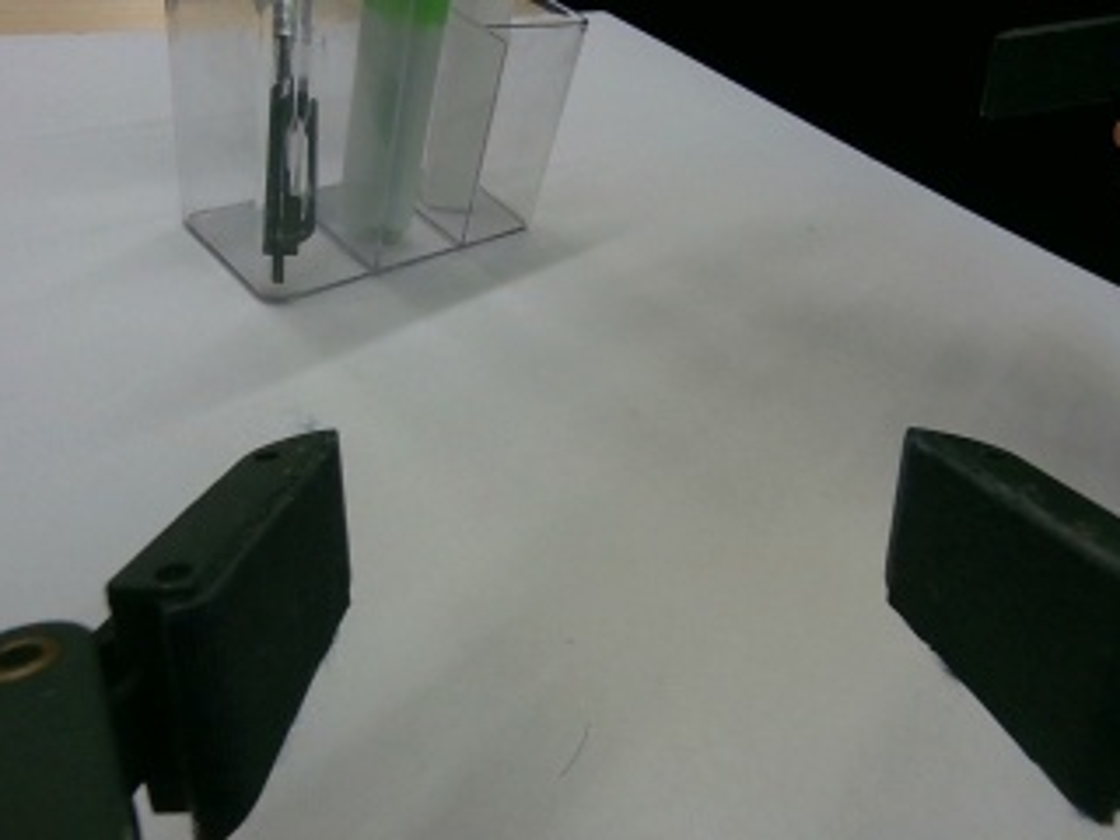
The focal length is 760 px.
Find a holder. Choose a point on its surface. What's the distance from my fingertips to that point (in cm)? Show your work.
Where the fingertips would meet: pixel (624, 471), depth ≈ 11.4 cm
Holder: pixel (365, 110), depth ≈ 22.1 cm
Ahead = object depth - fingertip depth = 22.1 - 11.4 = 10.7 cm
Right of the fingertips ≈ -6.6 cm
Down from the fingertips ≈ -9.8 cm
Total distance = √(ahead² + right² + down²) = √(10.7² + (-6.6)² + (-9.8)²) = 15.9 cm
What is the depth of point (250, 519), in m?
0.07
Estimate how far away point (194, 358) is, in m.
0.22
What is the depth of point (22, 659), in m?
0.06
